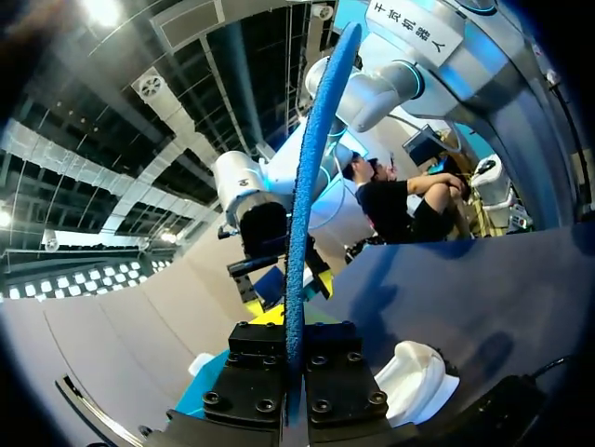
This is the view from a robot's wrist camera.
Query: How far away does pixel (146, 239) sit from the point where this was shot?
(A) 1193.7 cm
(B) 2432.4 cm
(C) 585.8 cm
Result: C
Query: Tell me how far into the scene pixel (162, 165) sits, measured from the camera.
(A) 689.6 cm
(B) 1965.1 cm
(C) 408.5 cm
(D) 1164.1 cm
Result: C
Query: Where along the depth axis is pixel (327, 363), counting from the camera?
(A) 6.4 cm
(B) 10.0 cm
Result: A
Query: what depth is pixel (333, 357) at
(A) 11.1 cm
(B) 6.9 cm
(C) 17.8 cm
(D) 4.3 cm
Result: B
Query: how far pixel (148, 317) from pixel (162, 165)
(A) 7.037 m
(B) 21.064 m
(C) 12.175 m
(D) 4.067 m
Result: D
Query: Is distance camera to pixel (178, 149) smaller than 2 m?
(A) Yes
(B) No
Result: B
